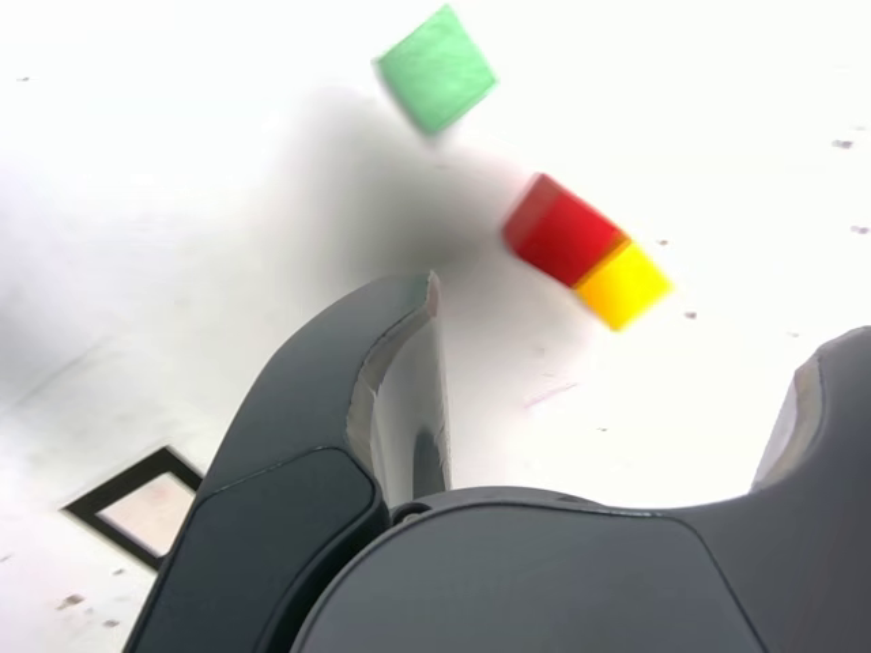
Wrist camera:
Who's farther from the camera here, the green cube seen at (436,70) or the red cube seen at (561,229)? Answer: The red cube.
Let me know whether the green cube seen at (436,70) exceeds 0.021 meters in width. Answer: Yes.
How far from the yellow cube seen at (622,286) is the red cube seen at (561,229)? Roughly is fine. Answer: 0.05 meters.
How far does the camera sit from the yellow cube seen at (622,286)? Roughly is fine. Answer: 0.28 meters.
